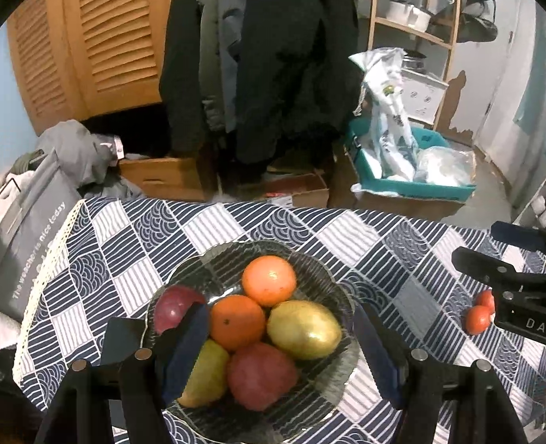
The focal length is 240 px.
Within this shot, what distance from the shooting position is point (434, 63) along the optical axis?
0.574 metres

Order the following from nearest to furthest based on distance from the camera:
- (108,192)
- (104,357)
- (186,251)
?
(104,357) < (186,251) < (108,192)

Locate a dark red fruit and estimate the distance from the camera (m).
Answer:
(174, 307), 0.222 m

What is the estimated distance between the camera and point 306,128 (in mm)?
593

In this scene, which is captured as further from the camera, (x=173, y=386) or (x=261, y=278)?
(x=261, y=278)

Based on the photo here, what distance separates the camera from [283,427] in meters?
0.196

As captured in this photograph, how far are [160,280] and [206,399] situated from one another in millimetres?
190

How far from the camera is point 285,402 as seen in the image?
8.64 inches

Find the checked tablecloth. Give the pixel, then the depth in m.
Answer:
(380, 258), 0.318 m

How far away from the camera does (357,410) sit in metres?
0.191

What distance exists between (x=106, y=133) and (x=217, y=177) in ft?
1.604

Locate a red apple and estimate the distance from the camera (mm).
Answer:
[262, 376], 186 mm

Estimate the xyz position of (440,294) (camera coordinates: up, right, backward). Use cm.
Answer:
(-10.7, 26.1, -29.9)

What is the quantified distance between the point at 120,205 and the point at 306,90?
1.605ft

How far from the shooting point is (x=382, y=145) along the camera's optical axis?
1.733 ft

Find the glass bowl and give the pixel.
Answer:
(321,275)

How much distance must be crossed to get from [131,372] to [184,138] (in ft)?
1.933

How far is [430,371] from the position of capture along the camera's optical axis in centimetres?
5.6

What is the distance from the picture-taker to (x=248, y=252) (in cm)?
31.7

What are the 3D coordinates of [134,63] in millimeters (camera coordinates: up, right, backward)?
(439, -377, -475)
